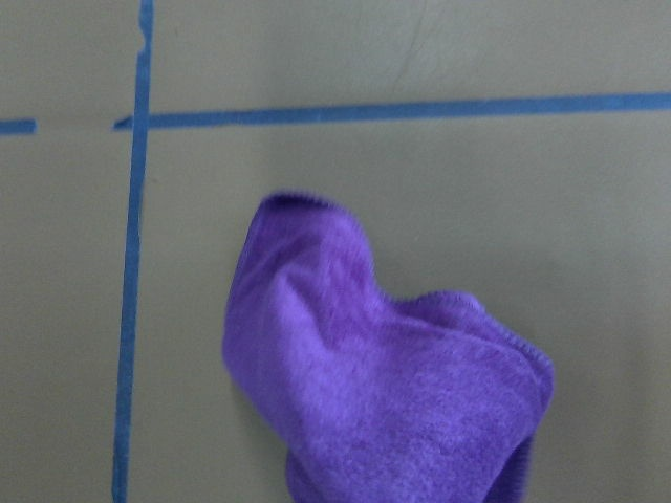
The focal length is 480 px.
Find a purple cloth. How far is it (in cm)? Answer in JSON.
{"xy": [348, 345], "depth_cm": 23.4}
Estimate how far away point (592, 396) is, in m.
0.257
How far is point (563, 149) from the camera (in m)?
0.272
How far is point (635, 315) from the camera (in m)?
0.259
